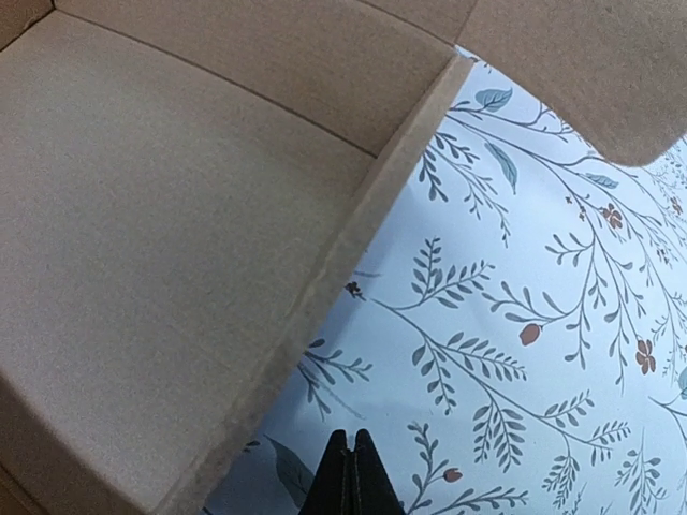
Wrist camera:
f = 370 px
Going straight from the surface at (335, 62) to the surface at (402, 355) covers 4.0 inches.
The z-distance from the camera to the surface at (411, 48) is 3.7 inches.
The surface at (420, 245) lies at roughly 5.2 inches from the camera.
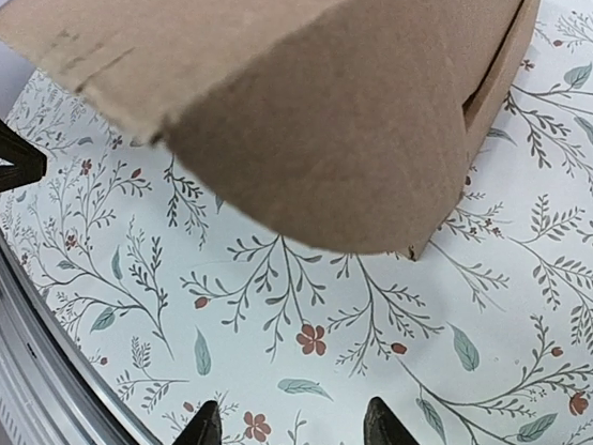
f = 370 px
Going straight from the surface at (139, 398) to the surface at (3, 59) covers 24.5 inches.
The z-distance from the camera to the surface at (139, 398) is 8.7 inches.
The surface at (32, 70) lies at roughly 19.8 inches from the camera.
